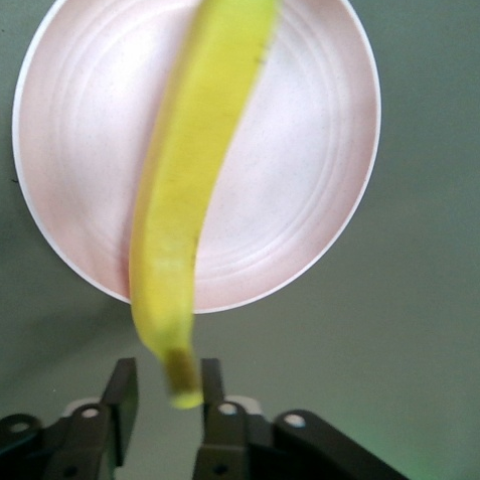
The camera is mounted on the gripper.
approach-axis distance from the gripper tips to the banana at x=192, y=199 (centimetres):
2.4
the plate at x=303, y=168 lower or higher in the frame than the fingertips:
higher
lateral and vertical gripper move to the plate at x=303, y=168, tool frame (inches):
right by 3.1, then up by 3.7
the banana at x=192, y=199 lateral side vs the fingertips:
right
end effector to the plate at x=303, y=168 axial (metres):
0.085
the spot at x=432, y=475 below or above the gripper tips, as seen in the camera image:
below
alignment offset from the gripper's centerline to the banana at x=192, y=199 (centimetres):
right by 1.0, then up by 7.6
